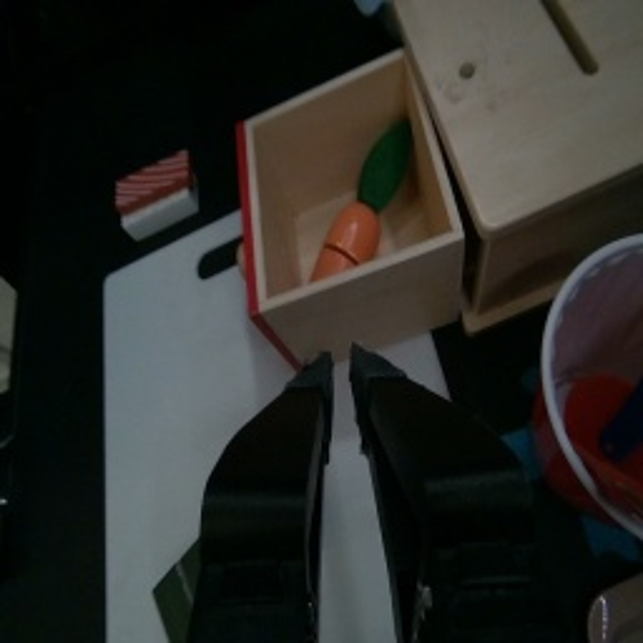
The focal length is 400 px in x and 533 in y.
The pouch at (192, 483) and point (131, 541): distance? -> Not in view.
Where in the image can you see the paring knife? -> No paring knife visible.
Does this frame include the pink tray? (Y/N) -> N.
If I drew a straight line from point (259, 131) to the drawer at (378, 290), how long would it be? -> 4.8 in.
